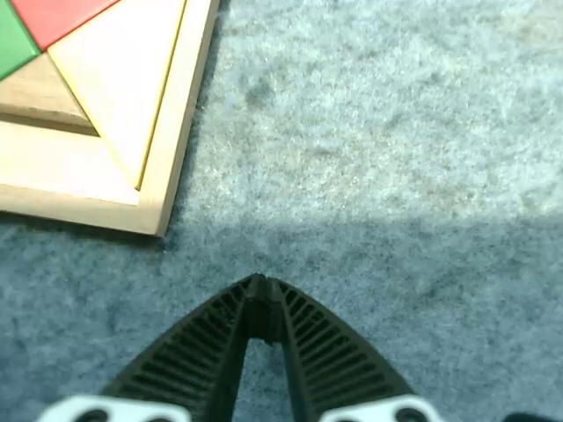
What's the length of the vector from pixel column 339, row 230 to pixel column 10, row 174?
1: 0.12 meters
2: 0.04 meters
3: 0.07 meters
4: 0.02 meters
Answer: 1
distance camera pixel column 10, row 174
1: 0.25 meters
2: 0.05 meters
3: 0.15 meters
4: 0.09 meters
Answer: 3
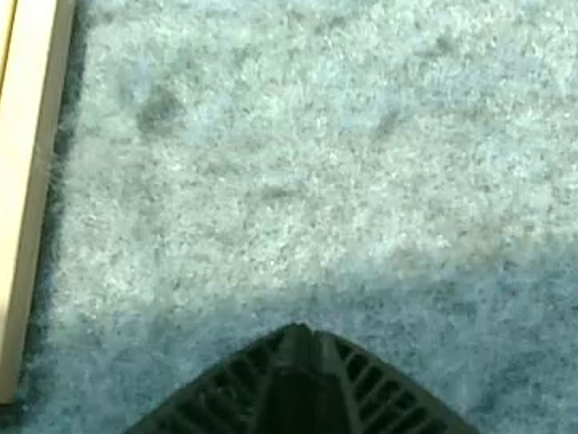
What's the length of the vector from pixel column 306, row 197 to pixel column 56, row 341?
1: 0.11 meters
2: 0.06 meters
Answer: 2
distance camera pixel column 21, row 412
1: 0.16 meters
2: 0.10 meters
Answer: 1
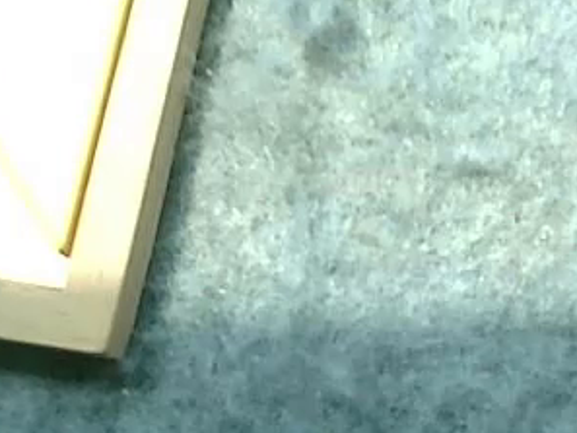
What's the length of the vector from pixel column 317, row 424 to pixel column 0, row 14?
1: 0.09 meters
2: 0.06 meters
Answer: 1
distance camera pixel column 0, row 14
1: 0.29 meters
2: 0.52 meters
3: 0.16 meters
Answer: 3
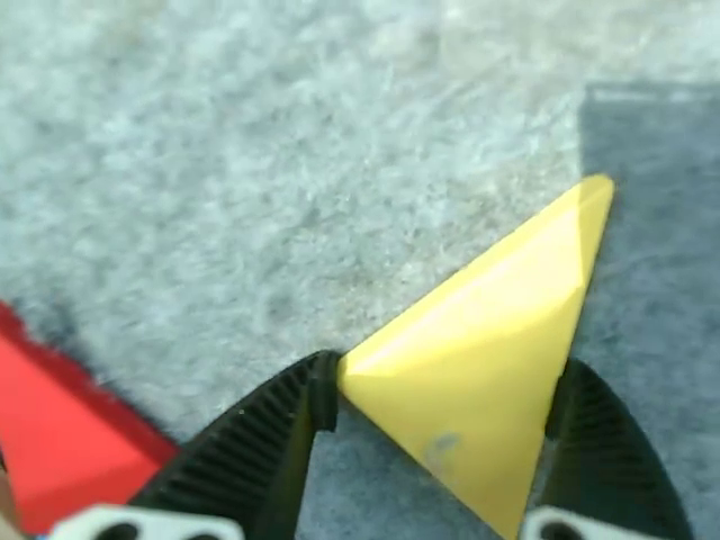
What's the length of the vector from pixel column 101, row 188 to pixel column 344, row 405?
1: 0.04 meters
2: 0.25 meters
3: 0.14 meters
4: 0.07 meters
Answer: 4
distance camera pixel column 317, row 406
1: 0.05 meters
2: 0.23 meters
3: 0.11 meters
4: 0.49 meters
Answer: 3
